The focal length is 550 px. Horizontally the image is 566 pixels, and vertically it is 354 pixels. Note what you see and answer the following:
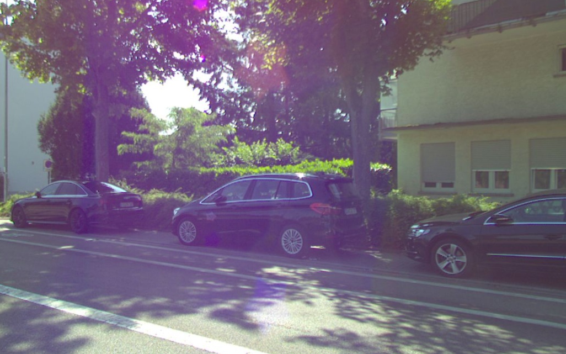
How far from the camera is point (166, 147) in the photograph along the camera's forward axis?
2129cm

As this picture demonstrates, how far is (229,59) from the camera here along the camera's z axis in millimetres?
37349

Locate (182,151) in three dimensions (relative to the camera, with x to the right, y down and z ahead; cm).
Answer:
(-396, -99, 2122)

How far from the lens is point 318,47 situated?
12.9 m

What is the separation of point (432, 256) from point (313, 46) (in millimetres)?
5491

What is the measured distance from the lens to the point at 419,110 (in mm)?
20845

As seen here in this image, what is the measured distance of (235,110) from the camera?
33.4 meters

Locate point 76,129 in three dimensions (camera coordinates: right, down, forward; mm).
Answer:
(-9665, -2143, 24717)

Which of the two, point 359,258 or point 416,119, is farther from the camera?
point 416,119

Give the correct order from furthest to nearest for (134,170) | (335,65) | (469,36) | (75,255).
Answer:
(134,170)
(469,36)
(335,65)
(75,255)

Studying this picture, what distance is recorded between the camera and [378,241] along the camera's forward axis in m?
12.3

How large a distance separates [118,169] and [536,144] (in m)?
16.5

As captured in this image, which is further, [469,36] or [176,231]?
[469,36]

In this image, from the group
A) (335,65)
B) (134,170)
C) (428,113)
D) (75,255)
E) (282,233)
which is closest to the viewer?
(75,255)

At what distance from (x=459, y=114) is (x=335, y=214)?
10909mm

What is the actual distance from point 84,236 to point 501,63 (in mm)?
14154

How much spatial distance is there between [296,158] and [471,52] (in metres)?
8.96

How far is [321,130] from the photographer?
121 ft

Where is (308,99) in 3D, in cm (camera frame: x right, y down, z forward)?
(155, -498, 3674)

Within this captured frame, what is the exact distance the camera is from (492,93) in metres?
19.2

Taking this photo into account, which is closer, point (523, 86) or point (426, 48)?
point (426, 48)

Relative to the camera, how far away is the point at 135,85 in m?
20.3

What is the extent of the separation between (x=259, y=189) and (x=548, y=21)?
10763mm
